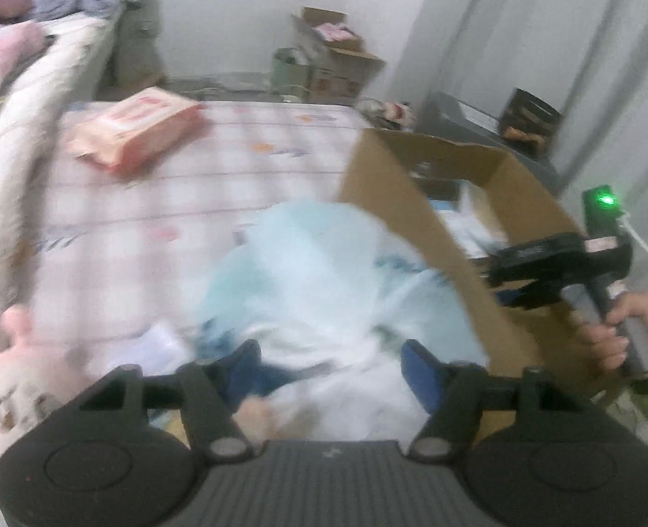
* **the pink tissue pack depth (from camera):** 37.0cm.
